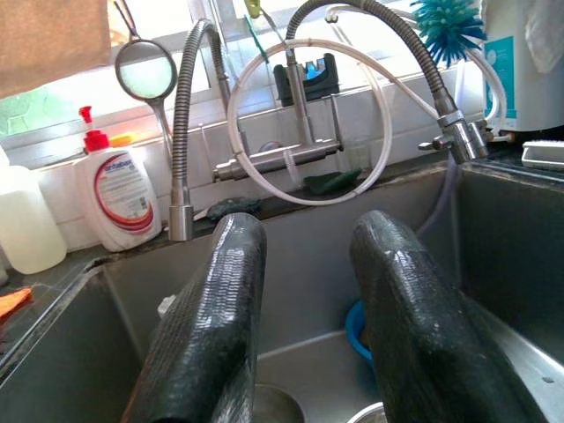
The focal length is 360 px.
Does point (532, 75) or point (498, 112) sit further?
point (532, 75)

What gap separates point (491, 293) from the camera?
1.584 ft

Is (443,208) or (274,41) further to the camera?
(443,208)

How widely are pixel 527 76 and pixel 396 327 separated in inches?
18.84

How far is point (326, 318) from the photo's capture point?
0.53 meters

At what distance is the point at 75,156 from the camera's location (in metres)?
0.54

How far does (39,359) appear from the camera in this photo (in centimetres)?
30.0

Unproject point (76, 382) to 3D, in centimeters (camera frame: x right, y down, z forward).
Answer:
(-20.1, 16.8, 33.7)

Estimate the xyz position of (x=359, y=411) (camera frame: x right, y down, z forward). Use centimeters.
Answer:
(8.8, 23.4, 40.3)

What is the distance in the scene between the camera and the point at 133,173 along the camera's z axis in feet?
1.51

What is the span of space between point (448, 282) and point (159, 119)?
497mm

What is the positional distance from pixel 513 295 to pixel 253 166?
1.220 feet

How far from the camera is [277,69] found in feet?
1.64

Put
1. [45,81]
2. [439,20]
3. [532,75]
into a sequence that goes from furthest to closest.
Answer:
[45,81], [532,75], [439,20]

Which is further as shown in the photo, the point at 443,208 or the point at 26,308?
the point at 443,208

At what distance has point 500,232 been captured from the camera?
0.44m

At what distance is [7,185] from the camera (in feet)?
1.45

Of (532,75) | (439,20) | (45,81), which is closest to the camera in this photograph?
(439,20)

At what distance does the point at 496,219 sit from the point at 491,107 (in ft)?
0.56

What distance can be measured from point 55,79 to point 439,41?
47.6cm

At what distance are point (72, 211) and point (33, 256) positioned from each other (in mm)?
75

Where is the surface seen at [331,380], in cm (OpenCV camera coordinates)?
(6.2, 22.4, 45.7)

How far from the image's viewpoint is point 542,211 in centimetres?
37.0
